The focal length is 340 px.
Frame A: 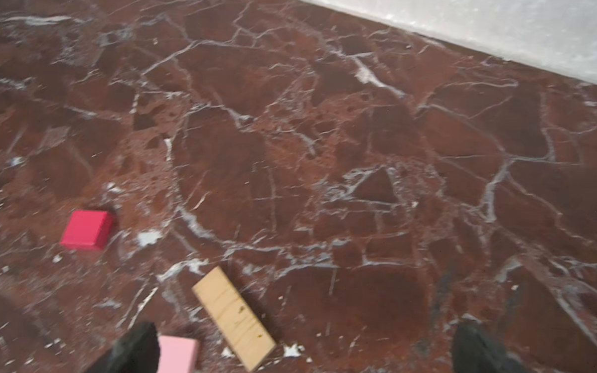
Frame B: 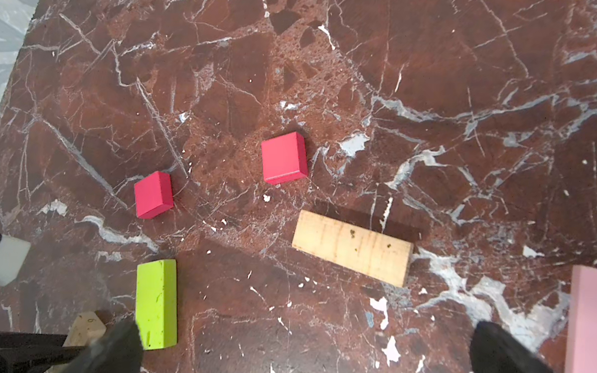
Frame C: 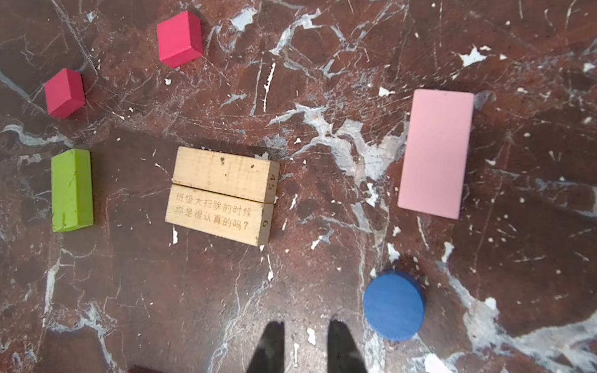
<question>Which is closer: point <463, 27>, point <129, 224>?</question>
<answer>point <463, 27></answer>
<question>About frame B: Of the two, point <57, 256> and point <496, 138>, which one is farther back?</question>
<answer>point <57, 256></answer>
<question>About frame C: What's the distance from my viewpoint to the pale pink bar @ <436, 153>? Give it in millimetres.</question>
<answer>171</answer>
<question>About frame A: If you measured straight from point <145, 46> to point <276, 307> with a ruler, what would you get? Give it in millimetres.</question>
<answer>351</answer>
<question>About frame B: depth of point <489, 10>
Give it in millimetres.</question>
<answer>214</answer>
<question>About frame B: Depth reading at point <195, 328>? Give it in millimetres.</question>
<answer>276</answer>
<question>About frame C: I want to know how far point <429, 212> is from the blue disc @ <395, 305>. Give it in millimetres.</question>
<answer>47</answer>
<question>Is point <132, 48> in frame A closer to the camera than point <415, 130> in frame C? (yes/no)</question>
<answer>No</answer>
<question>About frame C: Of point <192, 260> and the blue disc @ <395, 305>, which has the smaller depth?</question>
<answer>blue disc @ <395, 305></answer>
